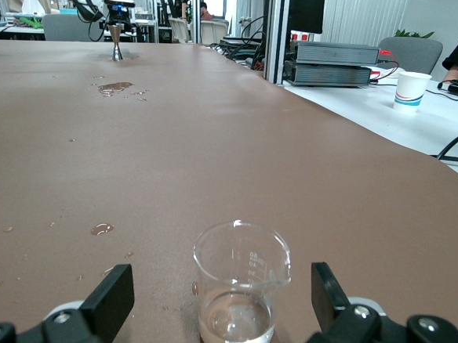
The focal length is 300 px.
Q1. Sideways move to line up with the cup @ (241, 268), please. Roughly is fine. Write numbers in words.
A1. Right ten millimetres

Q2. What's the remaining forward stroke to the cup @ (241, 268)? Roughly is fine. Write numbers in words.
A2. Fifty-nine millimetres

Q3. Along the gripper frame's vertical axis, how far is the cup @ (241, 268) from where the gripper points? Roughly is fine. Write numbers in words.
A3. Down thirty-one millimetres

